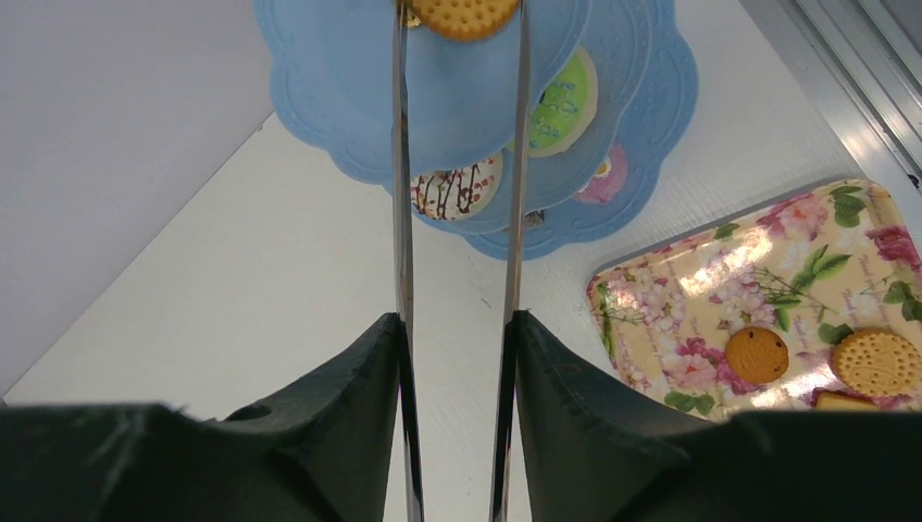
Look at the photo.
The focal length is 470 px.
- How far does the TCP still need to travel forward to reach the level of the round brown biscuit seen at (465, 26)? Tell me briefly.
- Close to 109 mm.
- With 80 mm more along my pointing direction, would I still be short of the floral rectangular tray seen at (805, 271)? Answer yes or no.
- yes
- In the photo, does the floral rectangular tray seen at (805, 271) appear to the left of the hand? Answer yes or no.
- no
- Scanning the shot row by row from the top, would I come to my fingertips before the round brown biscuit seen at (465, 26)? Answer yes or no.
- No.
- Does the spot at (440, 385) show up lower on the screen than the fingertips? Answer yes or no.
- Yes.
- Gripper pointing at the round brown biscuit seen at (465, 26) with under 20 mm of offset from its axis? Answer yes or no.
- no
